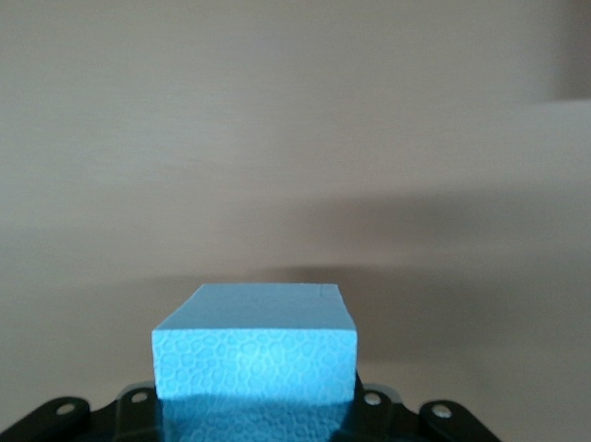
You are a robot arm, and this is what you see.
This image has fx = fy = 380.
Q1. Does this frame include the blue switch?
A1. No

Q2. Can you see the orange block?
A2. No

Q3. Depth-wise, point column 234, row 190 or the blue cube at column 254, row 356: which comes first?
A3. blue cube at column 254, row 356

